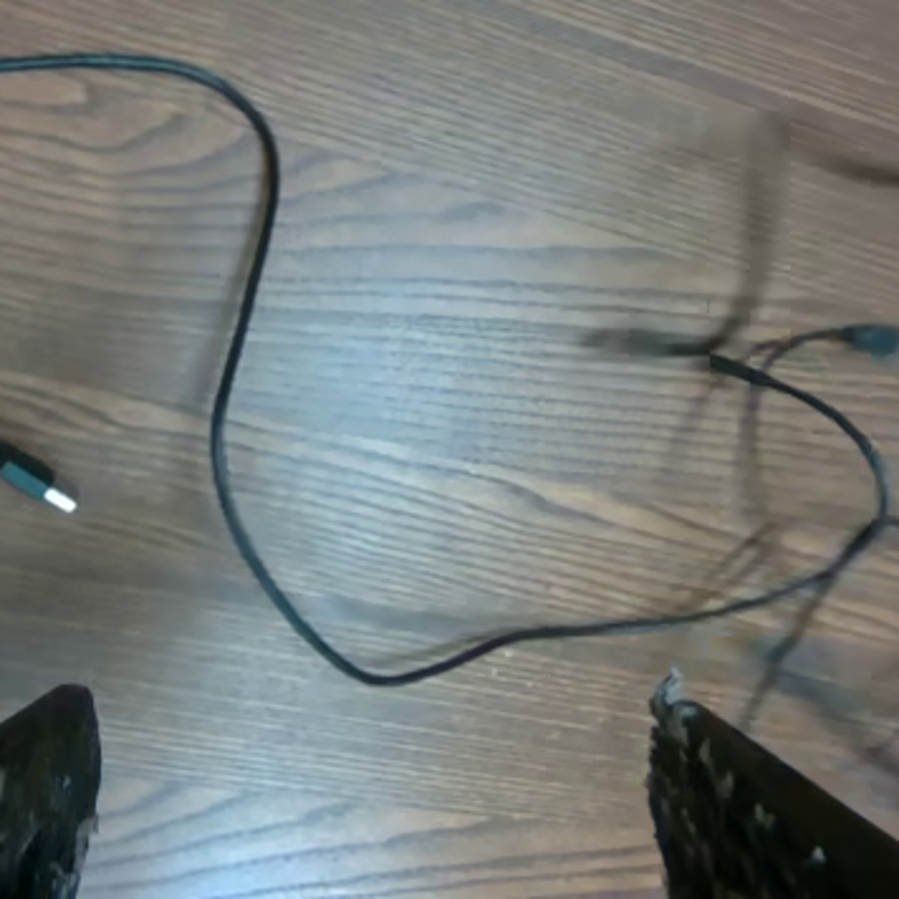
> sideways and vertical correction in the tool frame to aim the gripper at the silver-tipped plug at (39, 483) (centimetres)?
13.7 left, 8.2 down
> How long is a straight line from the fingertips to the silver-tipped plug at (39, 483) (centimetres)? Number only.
26.5
